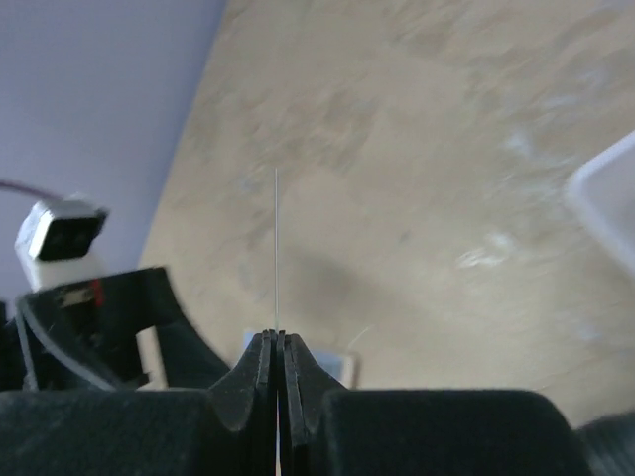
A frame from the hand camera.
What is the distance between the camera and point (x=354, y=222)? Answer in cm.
about 41.0 centimeters
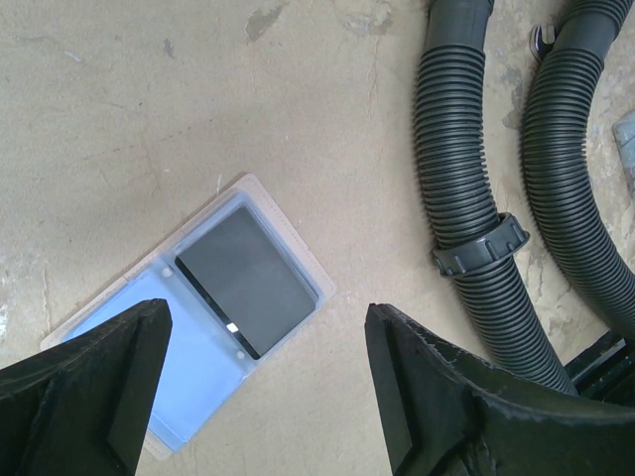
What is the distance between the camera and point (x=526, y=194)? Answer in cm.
about 40.6 centimeters
